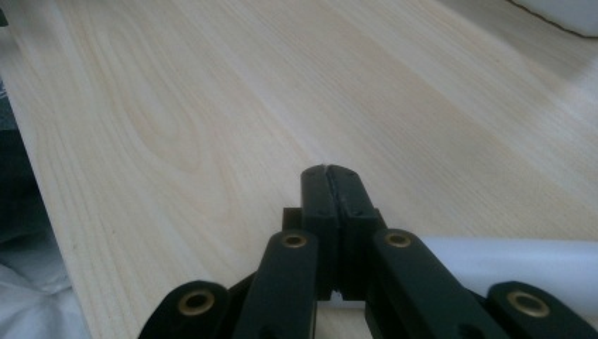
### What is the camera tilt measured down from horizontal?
about 62°

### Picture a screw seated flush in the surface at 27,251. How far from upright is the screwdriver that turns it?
about 29°

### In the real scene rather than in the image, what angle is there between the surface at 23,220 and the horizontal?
about 8°

